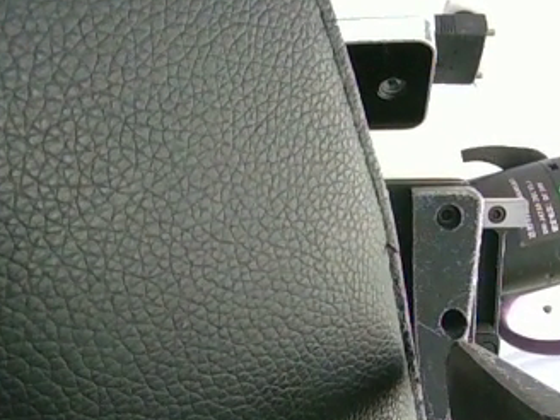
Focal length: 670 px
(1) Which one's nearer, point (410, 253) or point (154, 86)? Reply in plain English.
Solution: Of the two, point (410, 253) and point (154, 86), the one nearest the camera is point (154, 86).
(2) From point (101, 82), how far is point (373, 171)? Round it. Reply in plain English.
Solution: As the crow flies, point (101, 82) to point (373, 171) is 2 in.
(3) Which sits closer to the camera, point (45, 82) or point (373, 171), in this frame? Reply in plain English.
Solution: In the depth comparison of point (45, 82) and point (373, 171), the closer one is point (45, 82).
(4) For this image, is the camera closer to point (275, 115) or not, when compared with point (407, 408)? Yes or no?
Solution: Yes
